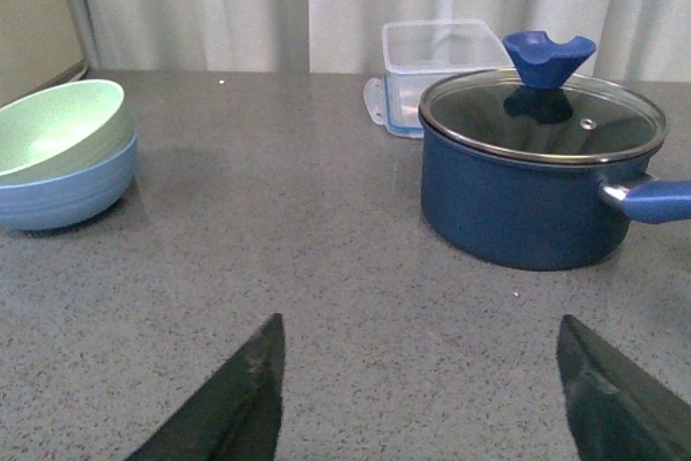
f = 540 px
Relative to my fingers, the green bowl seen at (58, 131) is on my left.
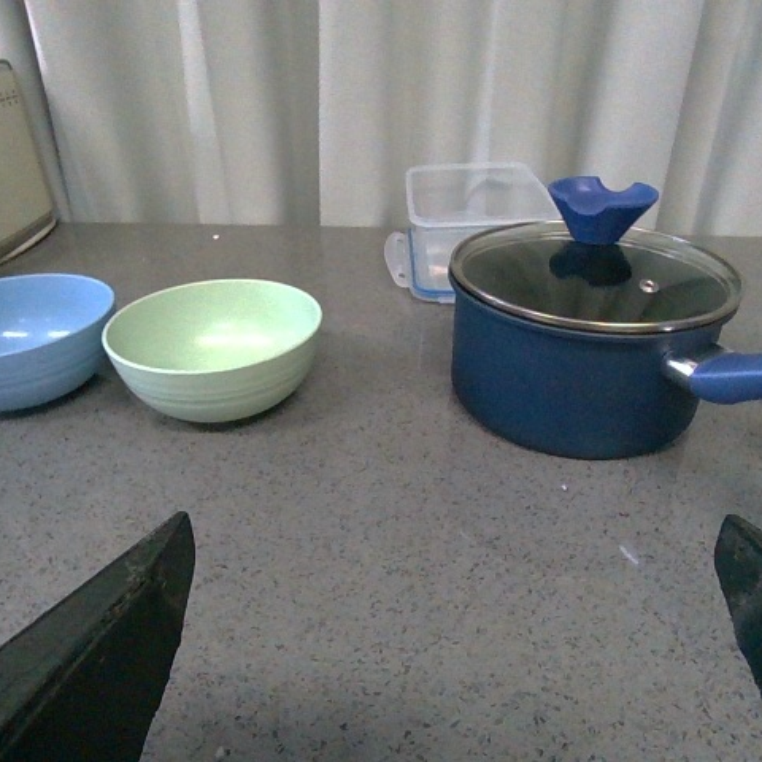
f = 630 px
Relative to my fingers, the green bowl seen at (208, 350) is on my left.
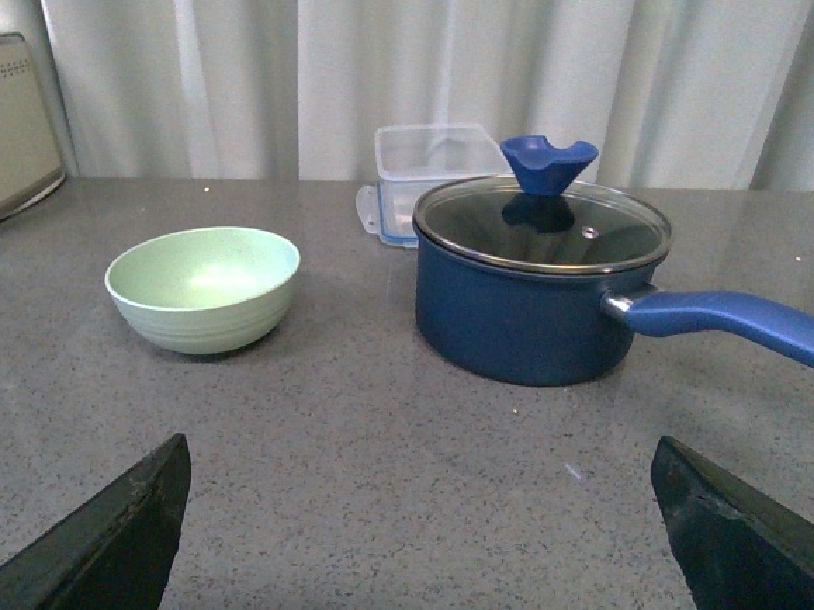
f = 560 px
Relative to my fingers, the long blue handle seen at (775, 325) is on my right.
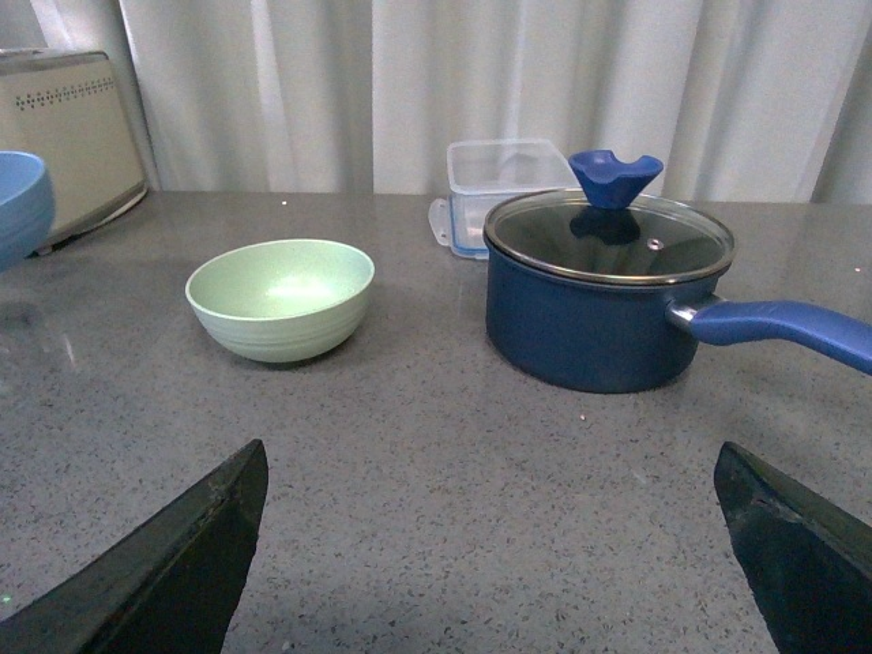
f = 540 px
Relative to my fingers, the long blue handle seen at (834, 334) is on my right.
